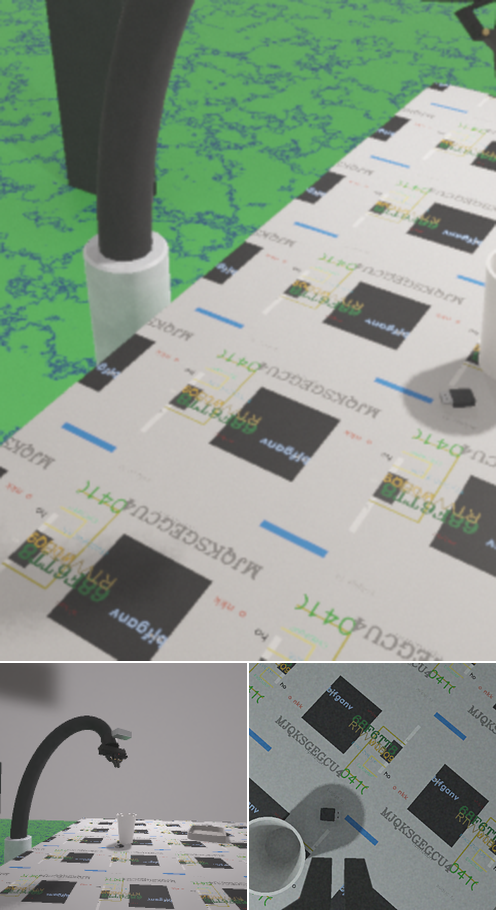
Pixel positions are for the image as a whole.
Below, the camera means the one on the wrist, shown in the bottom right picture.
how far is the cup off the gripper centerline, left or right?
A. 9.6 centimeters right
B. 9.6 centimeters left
B
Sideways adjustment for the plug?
1.2 centimeters left.
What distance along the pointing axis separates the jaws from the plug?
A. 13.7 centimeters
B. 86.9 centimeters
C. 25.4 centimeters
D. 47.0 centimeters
C
